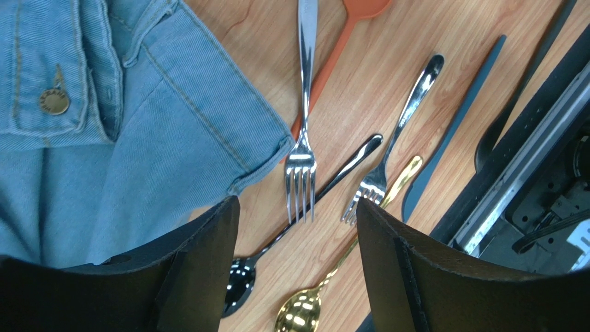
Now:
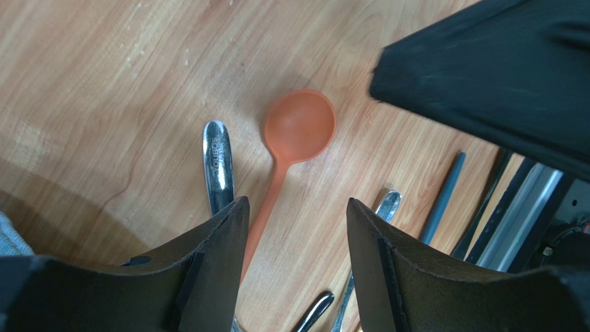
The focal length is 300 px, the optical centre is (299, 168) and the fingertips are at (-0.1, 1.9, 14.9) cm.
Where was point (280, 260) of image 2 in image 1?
[343, 98]
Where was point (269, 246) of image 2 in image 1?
[336, 84]
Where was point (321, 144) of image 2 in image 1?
[382, 3]
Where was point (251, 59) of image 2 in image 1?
out of view
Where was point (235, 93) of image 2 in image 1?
out of view
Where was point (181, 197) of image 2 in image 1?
[278, 33]
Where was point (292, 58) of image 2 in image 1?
out of view
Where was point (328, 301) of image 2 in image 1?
[378, 141]
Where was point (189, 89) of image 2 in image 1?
out of view
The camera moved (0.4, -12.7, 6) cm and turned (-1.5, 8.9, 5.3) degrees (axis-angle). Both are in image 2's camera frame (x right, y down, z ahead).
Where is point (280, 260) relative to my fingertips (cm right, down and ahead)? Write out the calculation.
Match in image 1: (343, 98)
Lens distortion: small
Corrected for the turn = (343, 98) rotated by (1.5, -8.9, -5.3) degrees = (289, 89)
Disparity in y = 89 - 260 = -171 px
Pixels from centre = 89 - 168 = -79 px
Depth = (focal length · move down - pixels from centre · move ahead) / disparity = (300 · (-12.7) - (-79) · 6) / (-171) = (-3810 - (-474)) / (-171) = -3336 / (-171) = 19.5 cm
Right of the camera = (x - centre x) · depth / focal length = (280 - 299) · 19.5 / 300 = -1.2 cm
Down from the camera = (y - centre y) · depth / focal length = (260 - 168) · 19.5 / 300 = 6.0 cm
Offset = (right, down, depth) - fingertips = (-1.2, 6.0, 19.5) - (-0.1, 1.9, 14.9) = (-1.1, 4.1, 4.6) cm
Would closing now pinch that exact spot? no
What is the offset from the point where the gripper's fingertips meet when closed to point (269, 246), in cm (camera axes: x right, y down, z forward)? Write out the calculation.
Match in image 1: (336, 84)
Lens distortion: small
Corrected for the turn = (336, 84) rotated by (1.5, -8.9, -5.3) degrees = (281, 75)
Disparity in y = 75 - 246 = -171 px
Pixels from centre = 75 - 168 = -93 px
Depth = (focal length · move down - pixels from centre · move ahead) / disparity = (300 · (-12.7) - (-93) · 6) / (-171) = (-3810 - (-558)) / (-171) = -3252 / (-171) = 19.0 cm
Right of the camera = (x - centre x) · depth / focal length = (269 - 299) · 19.0 / 300 = -1.9 cm
Down from the camera = (y - centre y) · depth / focal length = (246 - 168) · 19.0 / 300 = 4.9 cm
Offset = (right, down, depth) - fingertips = (-1.9, 4.9, 19.0) - (-0.1, 1.9, 14.9) = (-1.8, 3.0, 4.1) cm
Would closing now pinch that exact spot? no
